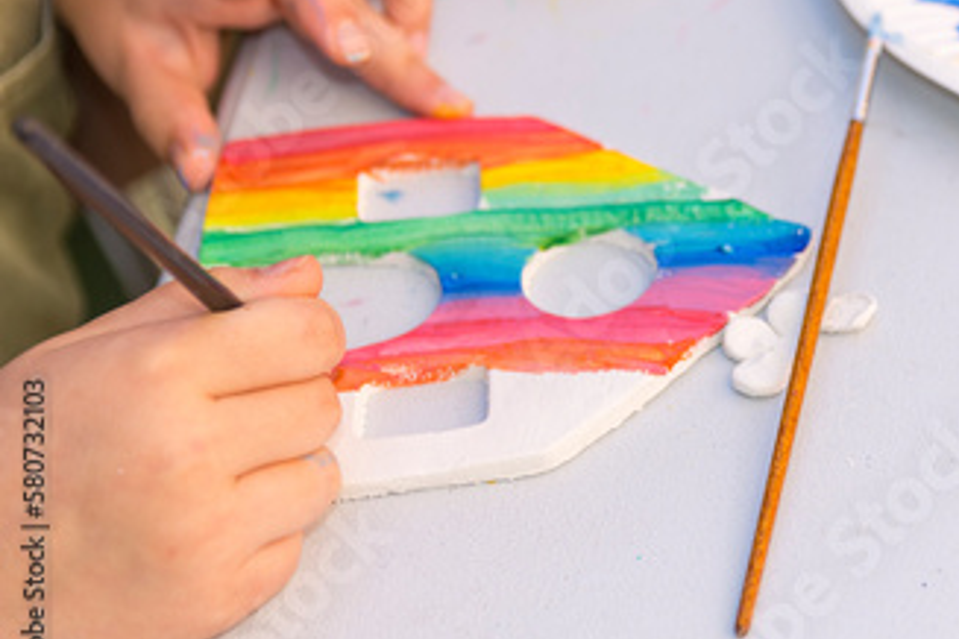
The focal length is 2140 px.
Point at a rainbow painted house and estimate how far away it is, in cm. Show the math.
Location: (488, 282)
Endpoints: (200, 247), (763, 300)
Size in pixels = sqrt((763 - 200)**2 + (300 - 247)**2) = 565 px
Actual size ~ 14.4 cm
Distance from the camera = focal length * actual size / size in pixels = 2140 * 14.4 / 565 = 54.5 cm
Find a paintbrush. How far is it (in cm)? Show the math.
Location: (810, 332)
Endpoints: (740, 637), (875, 33)
Size in pixels = sqrt((875 - 740)**2 + (637 - 33)**2) = 619 px
Actual size ~ 15.8 cm
Distance from the camera = focal length * actual size / size in pixels = 2140 * 15.8 / 619 = 54.6 cm
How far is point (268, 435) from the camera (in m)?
0.501
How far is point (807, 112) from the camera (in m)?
0.578
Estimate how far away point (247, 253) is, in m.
0.559
